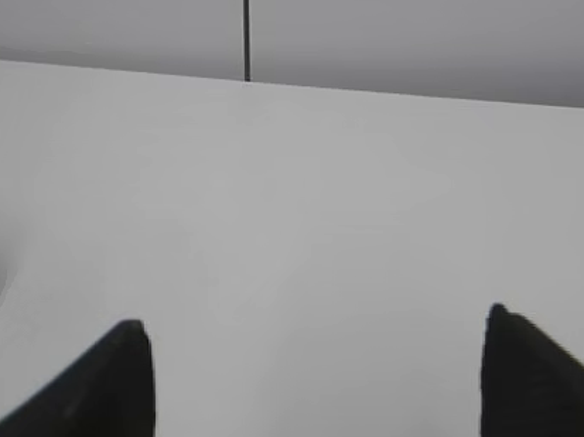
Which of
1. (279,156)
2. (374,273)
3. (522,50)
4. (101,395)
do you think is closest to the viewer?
(101,395)

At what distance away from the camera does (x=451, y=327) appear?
39.6 cm

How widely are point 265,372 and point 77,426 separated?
0.950ft

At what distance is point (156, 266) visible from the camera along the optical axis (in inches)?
16.67

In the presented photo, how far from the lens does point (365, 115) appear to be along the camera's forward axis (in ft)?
1.81

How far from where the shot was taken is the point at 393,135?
53.4 cm

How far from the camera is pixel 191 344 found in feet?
1.25

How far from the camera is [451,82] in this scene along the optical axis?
61.5 centimetres

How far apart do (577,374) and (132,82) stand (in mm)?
524

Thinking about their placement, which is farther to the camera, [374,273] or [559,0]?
[559,0]

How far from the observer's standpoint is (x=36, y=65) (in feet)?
1.92

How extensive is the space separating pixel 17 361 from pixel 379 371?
0.19 metres

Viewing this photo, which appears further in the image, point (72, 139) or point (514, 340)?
point (72, 139)

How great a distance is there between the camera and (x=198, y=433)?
1.125 feet

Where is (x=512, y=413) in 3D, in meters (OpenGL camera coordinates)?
(0.033, -0.029, -0.103)

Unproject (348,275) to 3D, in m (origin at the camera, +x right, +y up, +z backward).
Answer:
(0.035, -0.035, -0.424)

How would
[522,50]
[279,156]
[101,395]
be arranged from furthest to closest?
[522,50] → [279,156] → [101,395]

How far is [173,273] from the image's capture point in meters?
0.42

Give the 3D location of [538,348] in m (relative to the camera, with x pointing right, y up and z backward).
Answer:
(0.037, -0.019, -0.102)

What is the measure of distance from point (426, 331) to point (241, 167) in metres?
0.18

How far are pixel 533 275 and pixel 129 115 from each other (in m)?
0.32

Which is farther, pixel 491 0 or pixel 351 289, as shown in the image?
pixel 491 0

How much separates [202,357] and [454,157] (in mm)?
250
